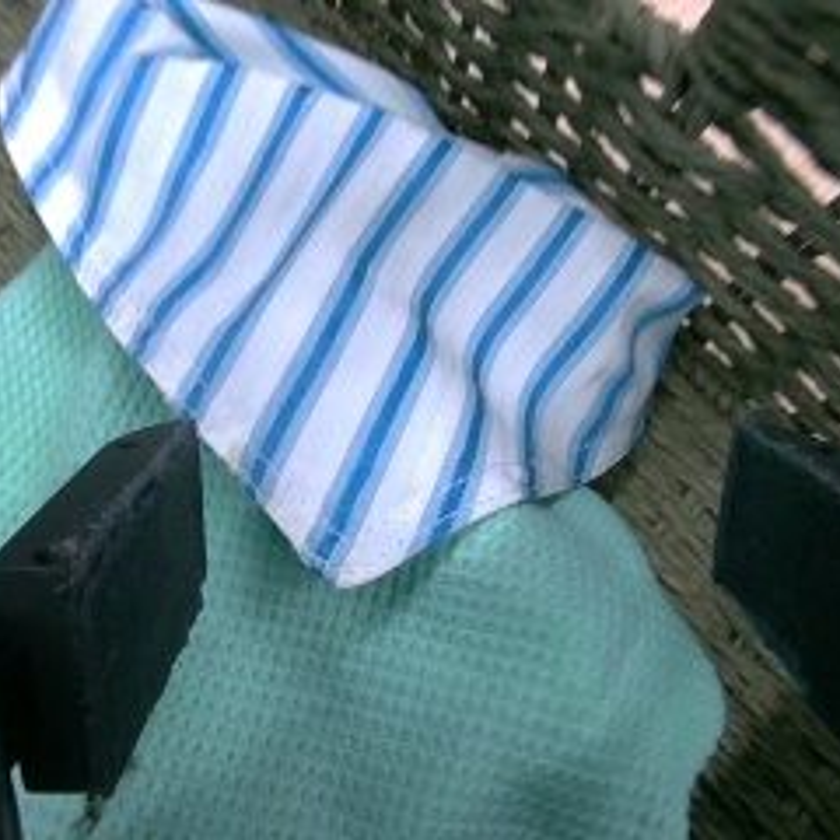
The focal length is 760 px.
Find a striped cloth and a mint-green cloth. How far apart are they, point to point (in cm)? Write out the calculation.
Striped cloth: at (372, 295), depth ≈ 13.4 cm
Mint-green cloth: at (474, 698), depth ≈ 12.2 cm
Offset across the image ≈ 6.9 cm
Depth offset = 13.4 - 12.2 = 1.2 cm
Distance = sqrt(offset across the image^2 + depth offset^2) = sqrt(6.9^2 + 1.2^2) = 7.0 cm
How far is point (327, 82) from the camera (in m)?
0.15
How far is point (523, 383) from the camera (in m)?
0.14
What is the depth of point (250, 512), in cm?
12.8
